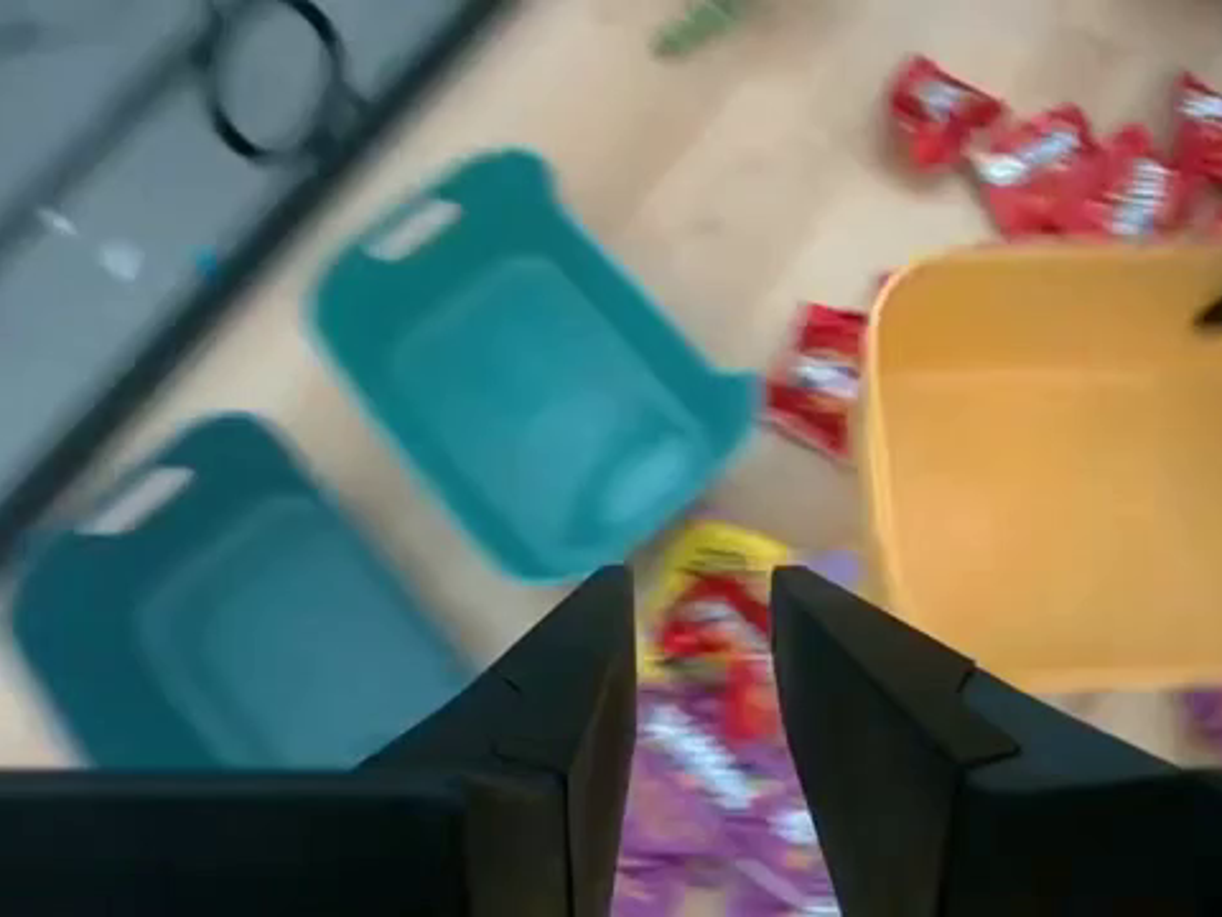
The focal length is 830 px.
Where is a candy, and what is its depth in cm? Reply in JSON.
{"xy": [1034, 164], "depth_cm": 48.6}
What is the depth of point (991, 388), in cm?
32.6
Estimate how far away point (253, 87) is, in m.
1.543
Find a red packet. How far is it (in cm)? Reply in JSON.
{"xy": [943, 110], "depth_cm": 49.6}
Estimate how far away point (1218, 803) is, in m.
0.038
